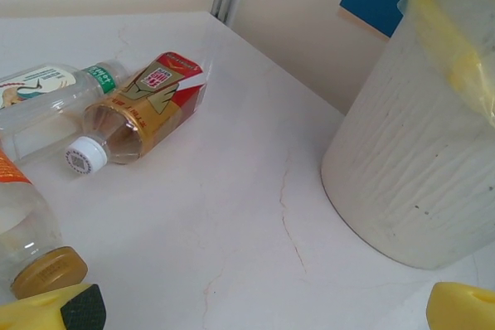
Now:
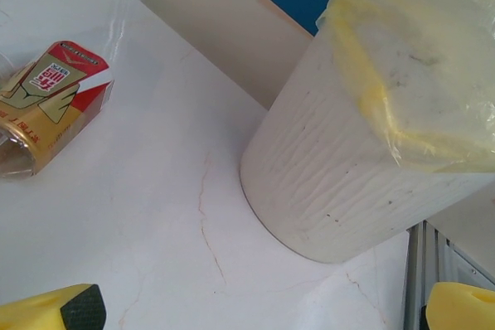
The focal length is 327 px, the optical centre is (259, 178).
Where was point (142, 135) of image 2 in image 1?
[229, 135]
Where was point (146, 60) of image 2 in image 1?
[233, 74]
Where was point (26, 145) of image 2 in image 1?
[136, 129]
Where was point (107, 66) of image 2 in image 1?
[201, 71]
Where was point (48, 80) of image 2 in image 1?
[155, 79]
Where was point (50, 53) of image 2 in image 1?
[157, 61]
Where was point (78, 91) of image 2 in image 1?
[177, 89]
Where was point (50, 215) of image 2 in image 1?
[150, 194]
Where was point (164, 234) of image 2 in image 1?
[247, 220]
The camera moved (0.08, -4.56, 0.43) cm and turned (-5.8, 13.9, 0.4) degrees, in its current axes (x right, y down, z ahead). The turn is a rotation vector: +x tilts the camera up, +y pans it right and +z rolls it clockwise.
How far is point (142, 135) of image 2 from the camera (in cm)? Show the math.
Same point in image 1: (229, 135)
Lens distortion: small
Corrected for the turn = (229, 135) rotated by (5.8, -13.9, -0.4) degrees = (144, 98)
Parallax in y = 98 − 135 = -37 px
Pixels from centre = 98 − 178 = -80 px
Depth = (focal length × move down − pixels from centre × move ahead) / parallax = (327 × (-4.56) − (-80) × 0.43) / (-37) = (-1491.12 − (-34.4)) / (-37) = -1456.72 / (-37) = 39.4 cm
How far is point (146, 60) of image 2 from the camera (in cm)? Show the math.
Same point in image 1: (233, 74)
Lens distortion: small
Corrected for the turn = (233, 74) rotated by (5.8, -13.9, -0.4) degrees = (146, 30)
Parallax in y = 30 − 60 = -30 px
Pixels from centre = 30 − 178 = -148 px
Depth = (focal length × move down − pixels from centre × move ahead) / parallax = (327 × (-4.56) − (-148) × 0.43) / (-30) = (-1491.12 − (-63.64)) / (-30) = -1427.48 / (-30) = 47.6 cm
